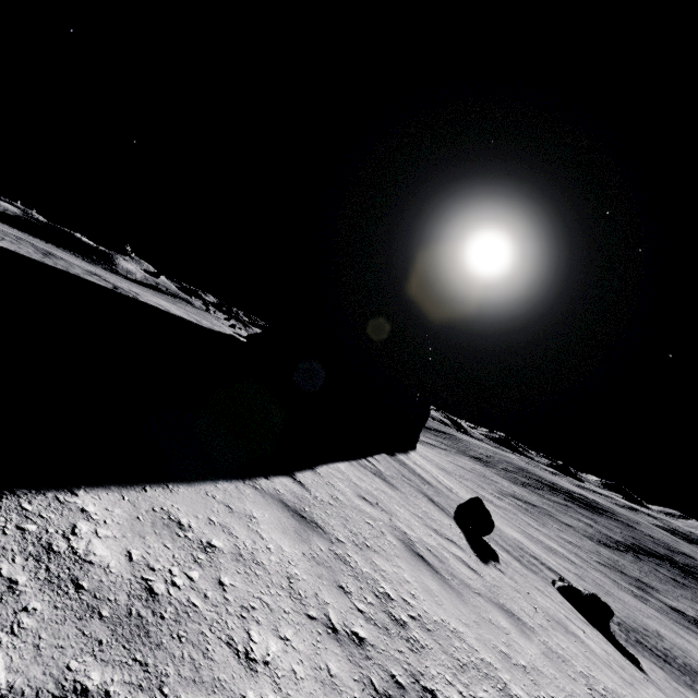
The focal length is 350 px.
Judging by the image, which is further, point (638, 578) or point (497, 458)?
point (497, 458)

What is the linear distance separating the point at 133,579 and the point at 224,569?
67 centimetres

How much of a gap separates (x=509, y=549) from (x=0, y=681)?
16.0 metres

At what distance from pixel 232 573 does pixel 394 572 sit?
8.47ft

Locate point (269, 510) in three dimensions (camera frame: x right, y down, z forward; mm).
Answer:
(-830, 1699, 3662)

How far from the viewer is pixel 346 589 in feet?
10.6

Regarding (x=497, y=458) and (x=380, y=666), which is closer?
(x=380, y=666)

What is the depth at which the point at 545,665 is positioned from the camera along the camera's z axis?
4594mm

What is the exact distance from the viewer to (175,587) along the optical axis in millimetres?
2027

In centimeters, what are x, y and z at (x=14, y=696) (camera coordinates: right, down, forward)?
(-115, 119, 120)

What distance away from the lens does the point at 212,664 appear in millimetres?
1750

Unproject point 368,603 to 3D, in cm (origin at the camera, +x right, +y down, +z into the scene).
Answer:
(18, 237, 325)

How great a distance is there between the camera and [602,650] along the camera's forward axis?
7590 mm

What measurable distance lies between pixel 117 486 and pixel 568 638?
8.21 meters

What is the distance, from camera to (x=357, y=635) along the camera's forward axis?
2.72 meters

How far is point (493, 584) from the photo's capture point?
663 centimetres

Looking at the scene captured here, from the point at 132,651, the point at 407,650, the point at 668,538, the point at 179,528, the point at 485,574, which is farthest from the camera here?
the point at 668,538

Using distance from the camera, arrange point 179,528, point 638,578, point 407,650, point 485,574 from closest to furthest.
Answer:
point 179,528 → point 407,650 → point 485,574 → point 638,578

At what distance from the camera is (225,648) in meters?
1.88

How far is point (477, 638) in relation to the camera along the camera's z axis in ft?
13.3

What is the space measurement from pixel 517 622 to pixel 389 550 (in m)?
2.62

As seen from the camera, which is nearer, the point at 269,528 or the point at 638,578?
the point at 269,528

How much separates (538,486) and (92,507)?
6356 cm
